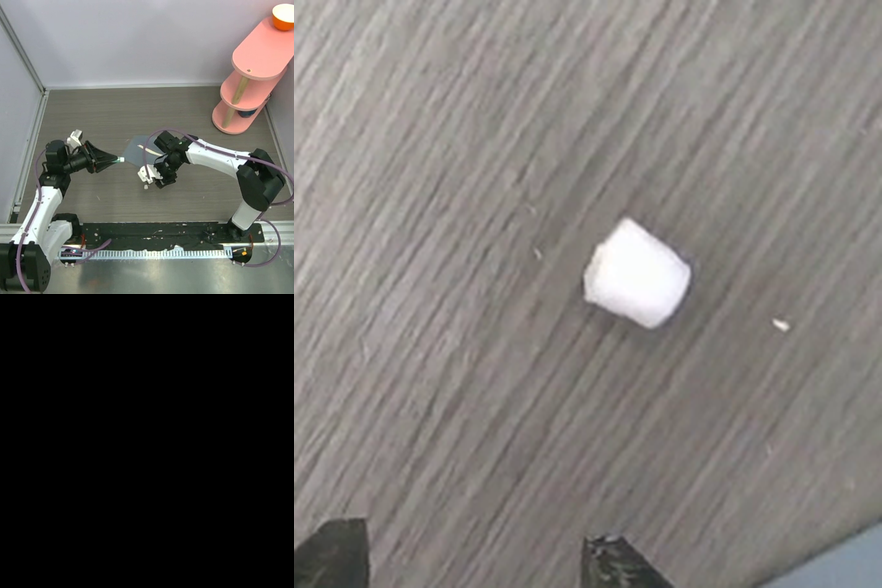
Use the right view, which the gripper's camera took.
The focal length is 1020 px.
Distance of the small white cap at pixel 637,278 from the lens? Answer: 18.3 centimetres
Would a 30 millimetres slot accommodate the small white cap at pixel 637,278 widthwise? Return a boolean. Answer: true
